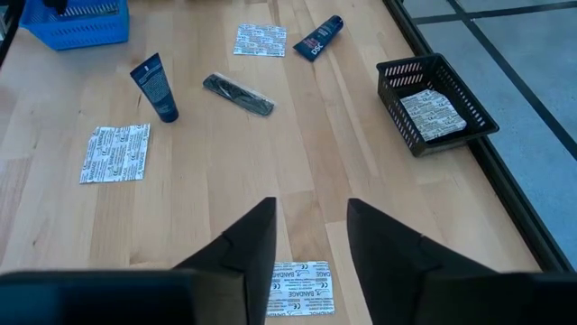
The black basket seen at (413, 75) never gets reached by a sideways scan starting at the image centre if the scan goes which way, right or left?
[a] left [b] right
[a]
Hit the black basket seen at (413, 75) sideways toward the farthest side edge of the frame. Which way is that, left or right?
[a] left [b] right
[a]
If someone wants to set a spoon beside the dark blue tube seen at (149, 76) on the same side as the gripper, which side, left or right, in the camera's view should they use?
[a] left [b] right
[b]
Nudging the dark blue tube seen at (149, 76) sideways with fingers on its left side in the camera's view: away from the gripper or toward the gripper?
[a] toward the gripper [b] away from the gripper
[a]
